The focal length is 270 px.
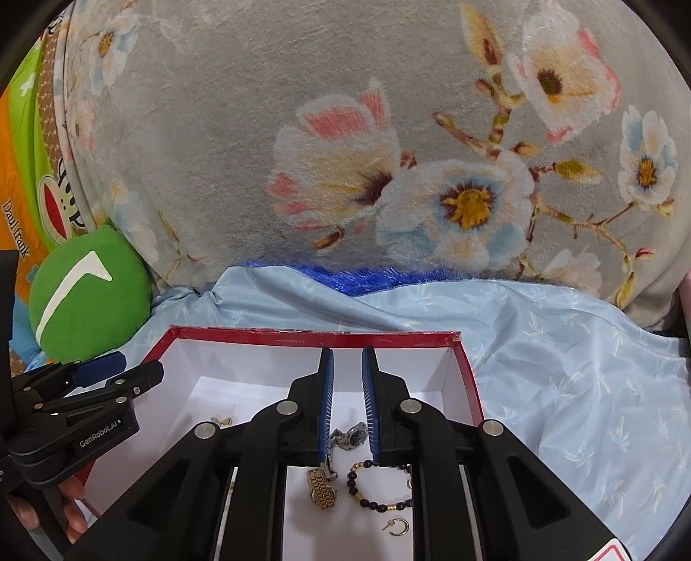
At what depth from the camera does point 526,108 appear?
190 mm

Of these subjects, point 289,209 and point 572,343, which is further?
point 289,209

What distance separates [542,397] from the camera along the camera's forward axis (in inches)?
8.74

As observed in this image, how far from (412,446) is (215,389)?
312 millimetres

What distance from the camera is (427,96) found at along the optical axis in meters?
0.217

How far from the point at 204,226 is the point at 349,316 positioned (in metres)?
0.279

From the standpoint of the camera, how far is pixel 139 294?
433 mm

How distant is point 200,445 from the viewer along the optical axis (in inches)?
2.28

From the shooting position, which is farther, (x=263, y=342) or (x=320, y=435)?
(x=263, y=342)

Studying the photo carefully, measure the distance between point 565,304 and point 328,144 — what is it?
0.403 m

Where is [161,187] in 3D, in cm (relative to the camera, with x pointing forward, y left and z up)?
(33.6, 30.3, 16.6)

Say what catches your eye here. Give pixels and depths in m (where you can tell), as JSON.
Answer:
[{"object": "watch", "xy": [341, 436], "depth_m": 0.232}, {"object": "dark bead bracelet", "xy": [376, 488]}, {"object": "gold strap", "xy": [322, 492], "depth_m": 0.177}, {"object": "box", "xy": [302, 337], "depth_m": 0.251}, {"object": "small gold hoop earring", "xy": [397, 527]}]

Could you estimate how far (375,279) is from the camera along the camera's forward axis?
0.383 m

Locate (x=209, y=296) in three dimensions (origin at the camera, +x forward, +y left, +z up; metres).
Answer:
(0.427, 0.242, -0.011)

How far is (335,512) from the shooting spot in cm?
17.1

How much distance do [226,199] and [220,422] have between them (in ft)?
0.992

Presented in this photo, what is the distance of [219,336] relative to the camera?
270 mm

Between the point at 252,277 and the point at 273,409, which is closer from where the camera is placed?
the point at 273,409
